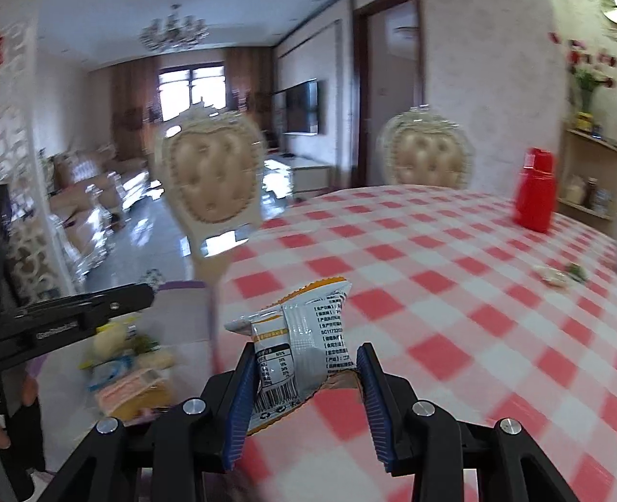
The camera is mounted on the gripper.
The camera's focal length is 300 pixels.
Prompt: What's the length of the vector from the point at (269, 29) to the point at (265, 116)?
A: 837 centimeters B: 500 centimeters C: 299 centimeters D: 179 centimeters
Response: D

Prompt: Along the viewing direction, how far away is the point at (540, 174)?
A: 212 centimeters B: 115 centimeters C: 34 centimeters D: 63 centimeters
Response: D

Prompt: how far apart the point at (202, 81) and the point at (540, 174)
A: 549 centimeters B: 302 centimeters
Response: A

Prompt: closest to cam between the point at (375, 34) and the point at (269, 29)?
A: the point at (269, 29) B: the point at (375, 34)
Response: B

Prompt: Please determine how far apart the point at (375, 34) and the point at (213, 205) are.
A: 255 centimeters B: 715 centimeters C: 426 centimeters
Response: A

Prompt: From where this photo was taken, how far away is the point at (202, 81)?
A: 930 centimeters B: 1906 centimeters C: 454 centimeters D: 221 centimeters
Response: C

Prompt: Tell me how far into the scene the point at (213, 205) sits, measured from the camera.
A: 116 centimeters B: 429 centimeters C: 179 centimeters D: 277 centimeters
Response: A

